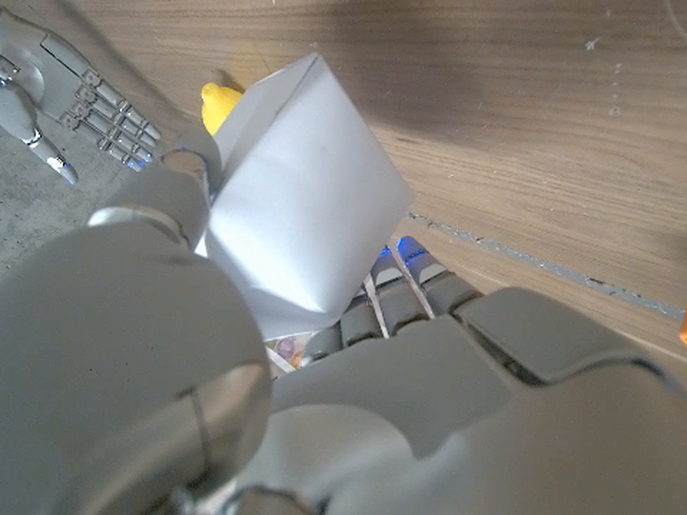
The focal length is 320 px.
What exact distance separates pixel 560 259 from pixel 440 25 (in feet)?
0.74

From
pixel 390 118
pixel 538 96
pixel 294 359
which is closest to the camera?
pixel 538 96

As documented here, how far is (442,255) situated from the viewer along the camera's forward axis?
17.84 inches

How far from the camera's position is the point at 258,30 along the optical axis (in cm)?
26.2

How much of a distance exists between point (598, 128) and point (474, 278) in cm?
31.0

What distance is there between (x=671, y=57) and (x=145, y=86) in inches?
26.19

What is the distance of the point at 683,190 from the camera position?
0.561 feet

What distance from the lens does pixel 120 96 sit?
1.560ft

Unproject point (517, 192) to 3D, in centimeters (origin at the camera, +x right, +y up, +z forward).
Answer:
(13.7, 4.7, 24.9)

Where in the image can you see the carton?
(295, 193)

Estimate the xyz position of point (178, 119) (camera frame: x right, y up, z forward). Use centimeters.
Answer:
(-30.9, 23.8, 61.5)

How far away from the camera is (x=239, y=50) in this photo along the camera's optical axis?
301 millimetres

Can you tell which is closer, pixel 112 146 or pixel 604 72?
pixel 604 72

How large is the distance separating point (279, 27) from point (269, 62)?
4.8cm

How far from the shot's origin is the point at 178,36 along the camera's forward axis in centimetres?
34.3

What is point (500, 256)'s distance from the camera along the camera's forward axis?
14.08 inches

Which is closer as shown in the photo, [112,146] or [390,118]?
[390,118]

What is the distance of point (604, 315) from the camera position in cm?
33.7
